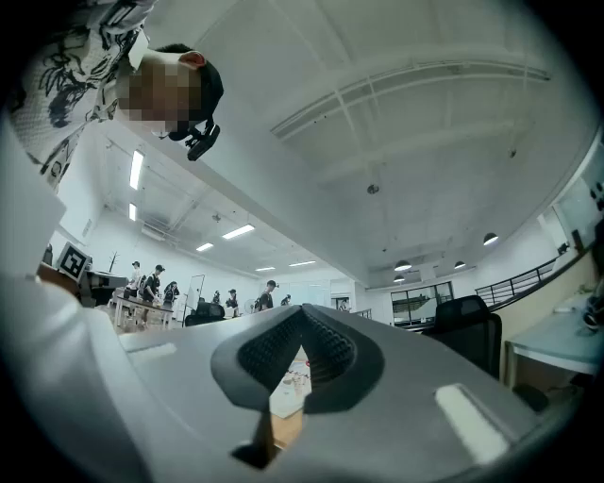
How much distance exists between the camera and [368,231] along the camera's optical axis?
4.363 metres

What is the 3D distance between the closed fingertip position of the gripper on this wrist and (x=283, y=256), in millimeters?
6585

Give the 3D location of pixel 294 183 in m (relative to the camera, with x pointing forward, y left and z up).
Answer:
(2.149, 0.112, 0.809)

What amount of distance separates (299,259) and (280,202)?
207.22 inches

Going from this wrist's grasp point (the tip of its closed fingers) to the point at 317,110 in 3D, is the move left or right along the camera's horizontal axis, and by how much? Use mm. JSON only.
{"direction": "right", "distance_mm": 215}

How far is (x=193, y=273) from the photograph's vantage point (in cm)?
484.4

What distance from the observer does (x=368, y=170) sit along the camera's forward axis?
2.560 meters

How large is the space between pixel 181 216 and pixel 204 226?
86.8 centimetres

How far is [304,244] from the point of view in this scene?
2312 millimetres

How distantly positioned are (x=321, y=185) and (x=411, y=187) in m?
2.153

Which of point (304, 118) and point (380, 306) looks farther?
point (380, 306)

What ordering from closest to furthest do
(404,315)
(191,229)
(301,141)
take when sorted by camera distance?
(301,141)
(191,229)
(404,315)

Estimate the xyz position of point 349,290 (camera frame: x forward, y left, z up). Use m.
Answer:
(5.342, -1.904, -2.199)

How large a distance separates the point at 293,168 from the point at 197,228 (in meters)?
4.469

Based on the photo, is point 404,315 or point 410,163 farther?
point 404,315

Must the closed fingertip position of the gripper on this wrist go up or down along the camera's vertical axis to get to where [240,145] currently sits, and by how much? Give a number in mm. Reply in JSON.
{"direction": "up", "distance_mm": 1023}

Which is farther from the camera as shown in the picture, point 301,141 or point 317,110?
point 301,141

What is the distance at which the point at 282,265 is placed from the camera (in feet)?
22.386

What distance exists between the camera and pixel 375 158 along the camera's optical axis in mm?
2320

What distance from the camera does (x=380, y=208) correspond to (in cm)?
344.4

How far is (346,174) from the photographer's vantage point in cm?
270.1

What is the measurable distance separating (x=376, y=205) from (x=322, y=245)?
1979 millimetres

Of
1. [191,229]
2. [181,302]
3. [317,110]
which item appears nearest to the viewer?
[317,110]

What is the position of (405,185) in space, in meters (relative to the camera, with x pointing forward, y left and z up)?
(2.740, -2.353, 1.138)

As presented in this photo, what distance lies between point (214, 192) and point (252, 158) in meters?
2.299

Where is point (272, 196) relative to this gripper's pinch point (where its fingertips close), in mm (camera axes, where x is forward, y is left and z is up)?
(1543, 349, 514)

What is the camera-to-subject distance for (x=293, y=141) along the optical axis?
2146 millimetres
